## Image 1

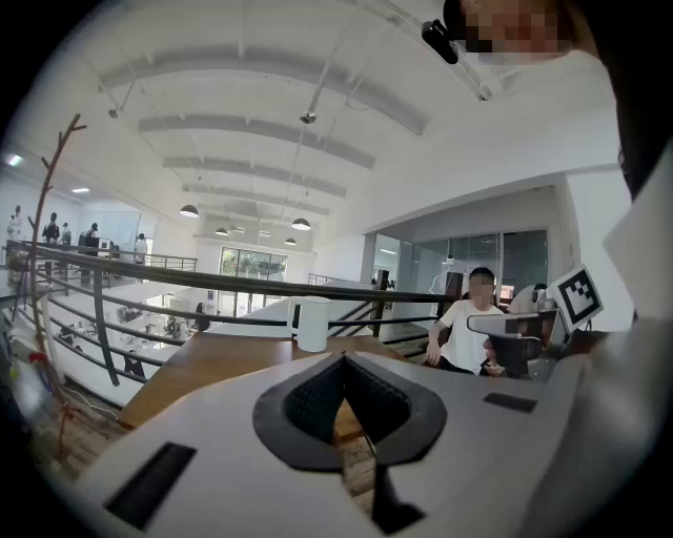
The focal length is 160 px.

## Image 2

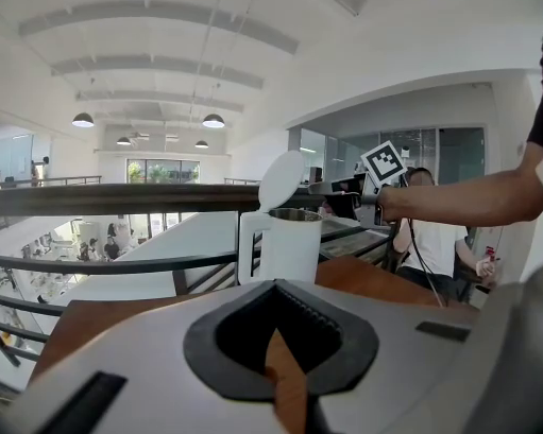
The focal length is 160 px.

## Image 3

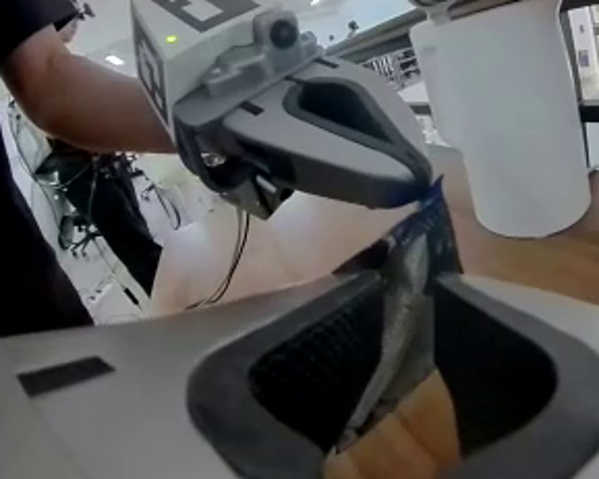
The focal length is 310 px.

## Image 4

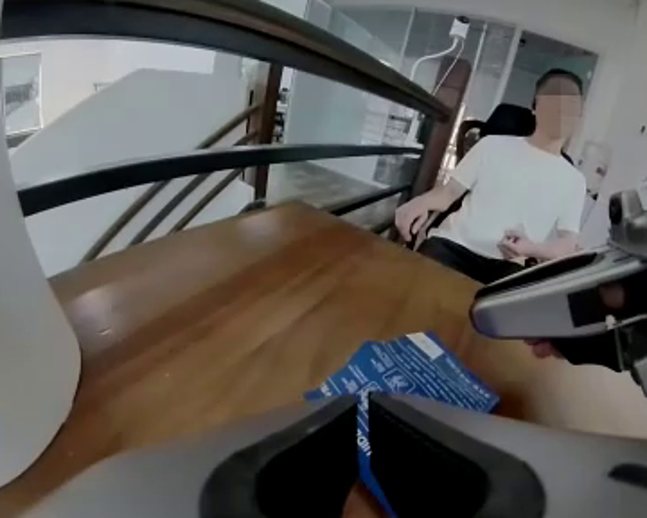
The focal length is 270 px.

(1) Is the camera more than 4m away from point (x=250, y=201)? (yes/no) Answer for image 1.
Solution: Yes.
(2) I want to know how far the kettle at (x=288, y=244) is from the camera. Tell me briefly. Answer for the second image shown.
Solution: Maybe 0.32m.
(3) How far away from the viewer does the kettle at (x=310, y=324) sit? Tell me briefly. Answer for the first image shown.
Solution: Depth: 0.69m.
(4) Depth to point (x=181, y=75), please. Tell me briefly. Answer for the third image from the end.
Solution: 2.87m or so.
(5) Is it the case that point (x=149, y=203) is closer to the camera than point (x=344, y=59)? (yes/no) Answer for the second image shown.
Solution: Yes.
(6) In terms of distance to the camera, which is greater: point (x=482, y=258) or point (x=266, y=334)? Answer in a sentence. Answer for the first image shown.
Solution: Point (x=482, y=258) sits farther back.
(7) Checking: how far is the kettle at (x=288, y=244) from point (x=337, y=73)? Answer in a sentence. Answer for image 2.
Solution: I get 2.63m.
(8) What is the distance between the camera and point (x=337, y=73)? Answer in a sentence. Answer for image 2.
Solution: I'd say 1.65m.
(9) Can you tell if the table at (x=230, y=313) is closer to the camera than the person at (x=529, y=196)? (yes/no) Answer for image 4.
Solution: Yes.
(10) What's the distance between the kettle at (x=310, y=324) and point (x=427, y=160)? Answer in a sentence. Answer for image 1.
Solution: I get 2.70m.
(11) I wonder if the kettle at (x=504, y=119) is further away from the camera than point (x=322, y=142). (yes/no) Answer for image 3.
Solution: Yes.
